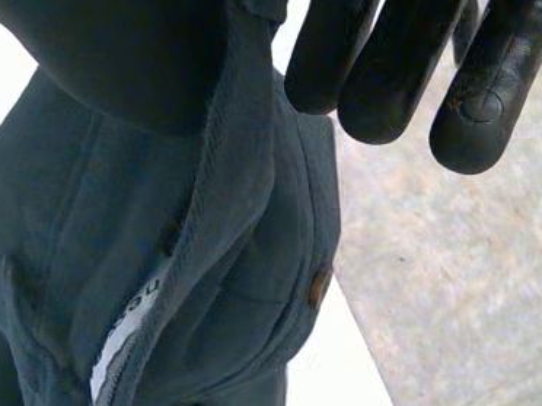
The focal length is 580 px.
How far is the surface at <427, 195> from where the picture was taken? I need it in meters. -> 0.790
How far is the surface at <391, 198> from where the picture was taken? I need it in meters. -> 0.825
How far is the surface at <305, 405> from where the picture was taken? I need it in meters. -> 0.608
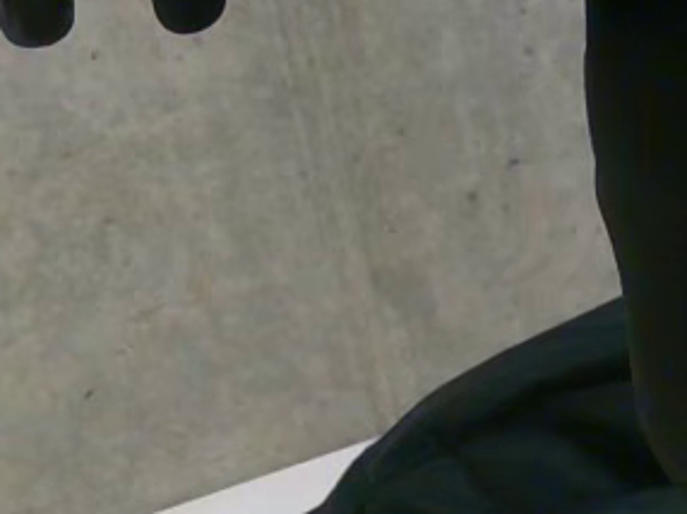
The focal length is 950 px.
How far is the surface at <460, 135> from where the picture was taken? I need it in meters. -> 0.711
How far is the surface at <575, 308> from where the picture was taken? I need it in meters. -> 0.757
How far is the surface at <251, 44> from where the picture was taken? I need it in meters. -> 0.656
